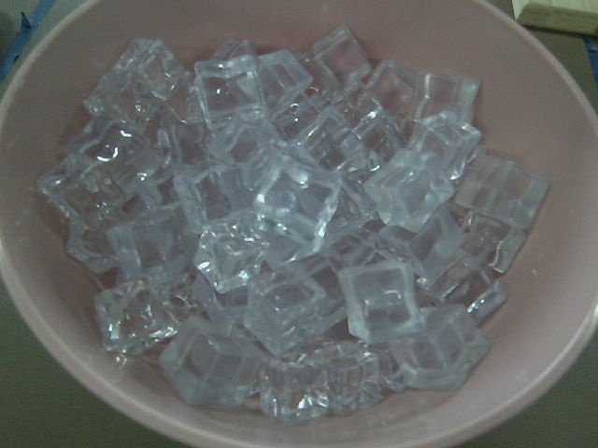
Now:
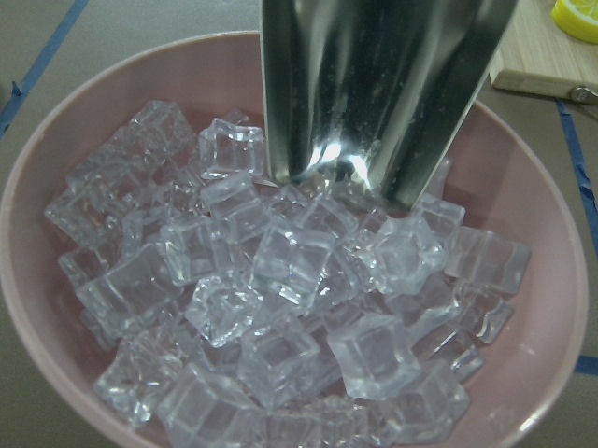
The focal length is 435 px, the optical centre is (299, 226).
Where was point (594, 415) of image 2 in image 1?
out of view
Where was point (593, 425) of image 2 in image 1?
out of view
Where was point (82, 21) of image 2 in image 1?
out of view
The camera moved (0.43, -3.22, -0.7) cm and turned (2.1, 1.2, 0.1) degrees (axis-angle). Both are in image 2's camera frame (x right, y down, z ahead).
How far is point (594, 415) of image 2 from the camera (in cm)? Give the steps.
Match in image 1: out of view, so can't triangulate
Depth by eye ≈ 22.5 cm
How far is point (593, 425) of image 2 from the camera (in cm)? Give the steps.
Match in image 1: out of view, so can't triangulate
Depth by eye ≈ 22.3 cm
